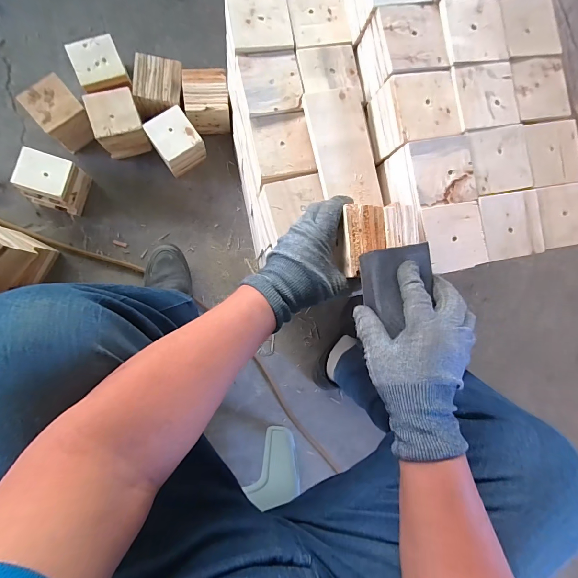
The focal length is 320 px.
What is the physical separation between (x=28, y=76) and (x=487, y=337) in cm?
131.0

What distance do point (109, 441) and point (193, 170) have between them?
672mm

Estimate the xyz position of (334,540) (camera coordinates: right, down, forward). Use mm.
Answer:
(52, 293, 375)

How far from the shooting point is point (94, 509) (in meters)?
0.19

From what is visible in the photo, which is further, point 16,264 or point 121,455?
point 16,264

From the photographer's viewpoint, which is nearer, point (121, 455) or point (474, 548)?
point (121, 455)

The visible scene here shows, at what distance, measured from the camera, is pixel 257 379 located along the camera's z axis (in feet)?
2.55

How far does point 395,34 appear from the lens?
0.43m

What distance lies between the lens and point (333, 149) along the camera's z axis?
47.5cm

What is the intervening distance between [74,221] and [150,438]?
67.3cm

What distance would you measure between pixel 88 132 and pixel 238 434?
29.76 inches

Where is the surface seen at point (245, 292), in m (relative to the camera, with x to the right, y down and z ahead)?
(-0.048, 0.004, 0.355)

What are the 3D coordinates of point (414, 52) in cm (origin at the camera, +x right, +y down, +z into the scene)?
(17.3, -32.5, 44.2)

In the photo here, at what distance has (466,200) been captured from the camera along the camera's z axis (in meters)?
0.45

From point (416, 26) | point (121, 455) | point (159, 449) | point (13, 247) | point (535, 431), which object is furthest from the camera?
point (13, 247)

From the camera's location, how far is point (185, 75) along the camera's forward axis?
68.4cm

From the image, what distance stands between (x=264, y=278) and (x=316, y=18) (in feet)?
1.43

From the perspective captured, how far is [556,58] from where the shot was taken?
477 millimetres

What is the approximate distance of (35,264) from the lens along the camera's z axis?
65.0 centimetres

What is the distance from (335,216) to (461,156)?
0.707 ft

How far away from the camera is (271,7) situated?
485 mm

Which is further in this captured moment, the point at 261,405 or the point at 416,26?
the point at 261,405

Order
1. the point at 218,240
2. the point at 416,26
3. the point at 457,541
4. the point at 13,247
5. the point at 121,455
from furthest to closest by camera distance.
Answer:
the point at 218,240, the point at 13,247, the point at 416,26, the point at 457,541, the point at 121,455
